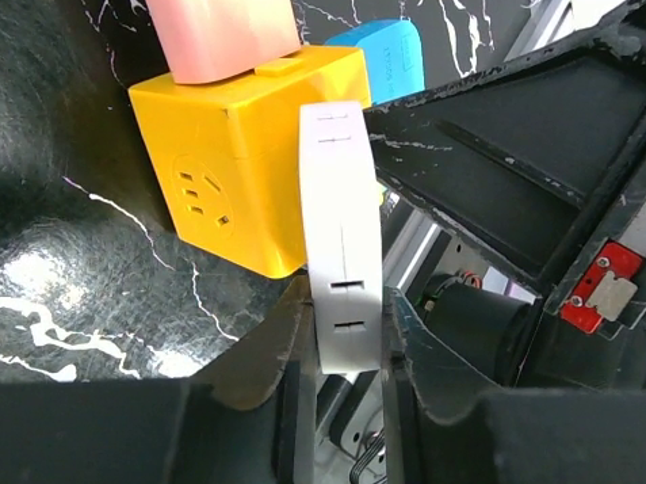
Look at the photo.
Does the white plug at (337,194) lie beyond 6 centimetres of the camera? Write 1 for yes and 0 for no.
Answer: 1
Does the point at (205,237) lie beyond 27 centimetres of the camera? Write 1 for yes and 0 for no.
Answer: 0
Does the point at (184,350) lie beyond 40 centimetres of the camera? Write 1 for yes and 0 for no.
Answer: 0
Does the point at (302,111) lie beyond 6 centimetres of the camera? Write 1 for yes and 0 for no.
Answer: 1
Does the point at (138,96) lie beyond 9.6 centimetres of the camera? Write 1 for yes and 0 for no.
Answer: 1
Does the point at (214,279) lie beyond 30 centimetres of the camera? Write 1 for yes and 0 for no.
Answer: 0
